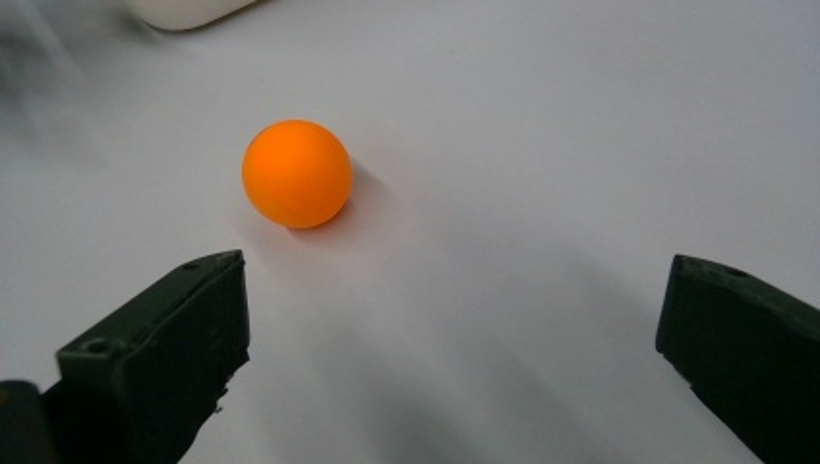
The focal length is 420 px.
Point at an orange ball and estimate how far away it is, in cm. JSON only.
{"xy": [296, 169], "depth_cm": 14.0}
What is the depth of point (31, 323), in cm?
15.3
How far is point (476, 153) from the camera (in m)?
0.181
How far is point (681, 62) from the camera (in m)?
0.202
